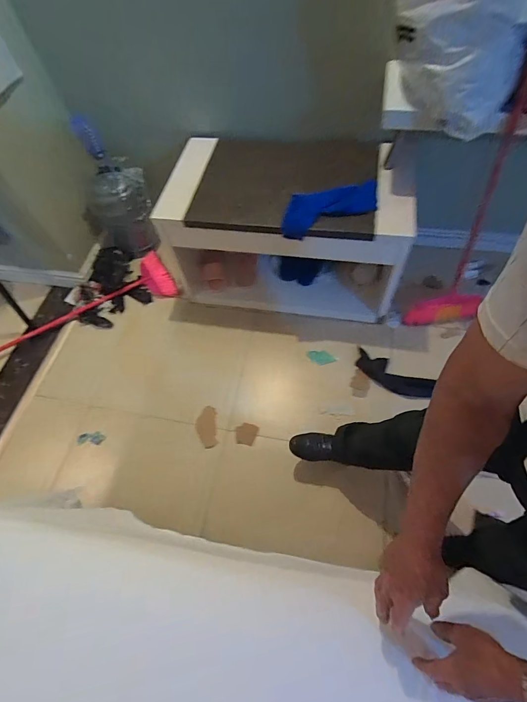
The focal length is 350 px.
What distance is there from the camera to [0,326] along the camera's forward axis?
164.5 cm

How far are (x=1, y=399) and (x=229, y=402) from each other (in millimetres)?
984

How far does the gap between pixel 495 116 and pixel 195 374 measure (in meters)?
1.370

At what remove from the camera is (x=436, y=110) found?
106.9 centimetres

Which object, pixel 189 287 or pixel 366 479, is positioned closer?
pixel 366 479

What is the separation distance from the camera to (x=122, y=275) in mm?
1721

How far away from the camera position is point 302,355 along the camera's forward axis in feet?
4.977

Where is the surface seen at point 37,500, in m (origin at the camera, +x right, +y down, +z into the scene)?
(-0.628, 0.416, 0.964)

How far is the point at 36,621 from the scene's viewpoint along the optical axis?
2.087 ft

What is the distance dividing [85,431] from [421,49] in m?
1.747

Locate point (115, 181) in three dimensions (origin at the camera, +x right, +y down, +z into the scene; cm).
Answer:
(-64.1, -73.5, 150.0)

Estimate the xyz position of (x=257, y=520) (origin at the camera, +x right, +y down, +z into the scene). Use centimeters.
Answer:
(-2.0, 58.6, 119.8)

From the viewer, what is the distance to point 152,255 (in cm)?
176.8

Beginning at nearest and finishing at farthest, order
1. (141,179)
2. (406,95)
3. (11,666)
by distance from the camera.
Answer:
(11,666) → (406,95) → (141,179)

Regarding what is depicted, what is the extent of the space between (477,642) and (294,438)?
73.1 cm

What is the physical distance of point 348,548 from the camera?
3.700ft

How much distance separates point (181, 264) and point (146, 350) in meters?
0.415

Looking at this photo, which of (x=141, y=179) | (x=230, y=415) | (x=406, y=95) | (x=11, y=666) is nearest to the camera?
(x=11, y=666)

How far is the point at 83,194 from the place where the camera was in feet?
4.833

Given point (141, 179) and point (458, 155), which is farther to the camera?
point (141, 179)

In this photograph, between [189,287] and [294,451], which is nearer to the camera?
[294,451]

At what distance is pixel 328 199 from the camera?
1269mm

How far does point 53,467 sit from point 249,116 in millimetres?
1584
